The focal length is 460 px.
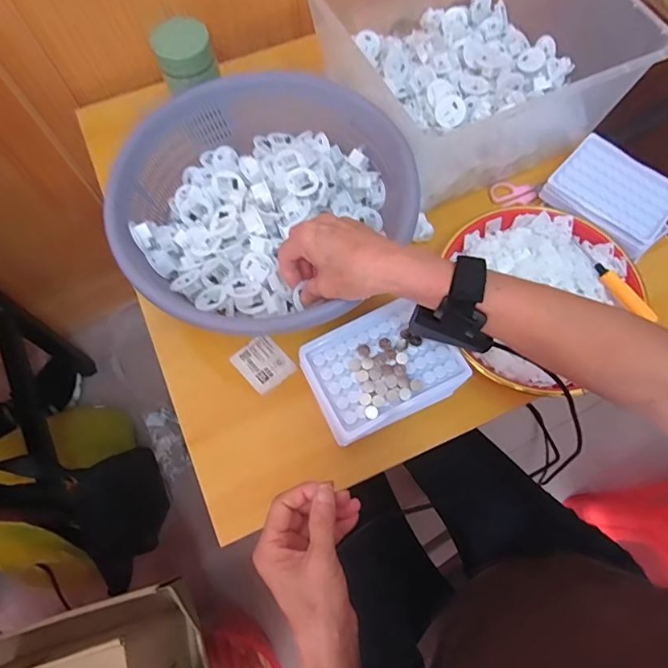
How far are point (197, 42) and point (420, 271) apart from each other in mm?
389

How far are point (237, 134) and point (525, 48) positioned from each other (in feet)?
1.242

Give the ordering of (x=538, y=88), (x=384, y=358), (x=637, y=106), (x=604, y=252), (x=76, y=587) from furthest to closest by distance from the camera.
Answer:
(x=637, y=106), (x=76, y=587), (x=538, y=88), (x=604, y=252), (x=384, y=358)

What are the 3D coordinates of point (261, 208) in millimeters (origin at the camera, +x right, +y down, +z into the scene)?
(-70, -123, 459)

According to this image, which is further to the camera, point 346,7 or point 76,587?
point 76,587

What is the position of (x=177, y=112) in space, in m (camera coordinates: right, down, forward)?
(-0.162, -0.228, 0.491)

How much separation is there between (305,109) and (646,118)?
42.16 inches

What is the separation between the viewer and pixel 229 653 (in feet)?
2.053

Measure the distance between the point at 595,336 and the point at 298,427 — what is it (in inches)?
11.10

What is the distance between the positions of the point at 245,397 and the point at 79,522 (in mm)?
394

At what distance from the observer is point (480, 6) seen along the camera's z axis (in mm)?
612

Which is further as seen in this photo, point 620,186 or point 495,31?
point 495,31

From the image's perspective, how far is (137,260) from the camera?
16.80 inches

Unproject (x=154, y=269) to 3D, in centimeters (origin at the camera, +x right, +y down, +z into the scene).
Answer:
(-17.2, -6.1, 44.6)

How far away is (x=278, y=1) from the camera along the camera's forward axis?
26.12 inches

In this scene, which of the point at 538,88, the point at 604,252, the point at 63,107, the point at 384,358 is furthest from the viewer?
the point at 63,107

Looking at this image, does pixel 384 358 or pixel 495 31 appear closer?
pixel 384 358

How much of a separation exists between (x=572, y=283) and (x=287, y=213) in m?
0.302

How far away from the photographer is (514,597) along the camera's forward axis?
1.198 ft

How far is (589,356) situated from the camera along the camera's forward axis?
1.034 feet

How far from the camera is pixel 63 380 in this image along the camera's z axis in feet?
3.203

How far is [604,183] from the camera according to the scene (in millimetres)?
535

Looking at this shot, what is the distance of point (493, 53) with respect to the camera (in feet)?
1.824
